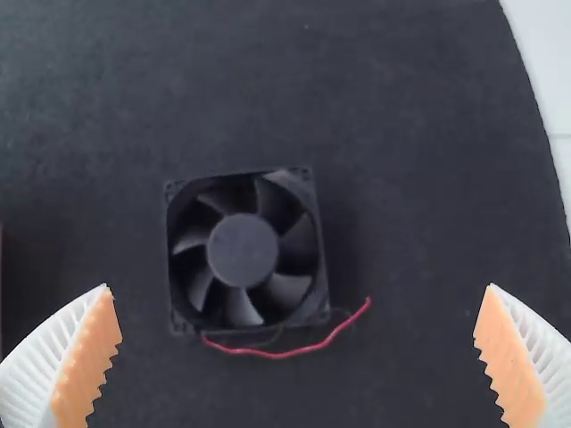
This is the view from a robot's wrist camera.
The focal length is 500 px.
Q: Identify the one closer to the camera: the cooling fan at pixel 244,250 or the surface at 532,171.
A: The cooling fan at pixel 244,250.
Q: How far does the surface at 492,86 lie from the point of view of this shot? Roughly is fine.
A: 35 centimetres.
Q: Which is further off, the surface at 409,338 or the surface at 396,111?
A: The surface at 396,111.
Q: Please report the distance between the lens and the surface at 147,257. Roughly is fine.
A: 31 centimetres.
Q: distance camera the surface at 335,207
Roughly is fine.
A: 32 centimetres.
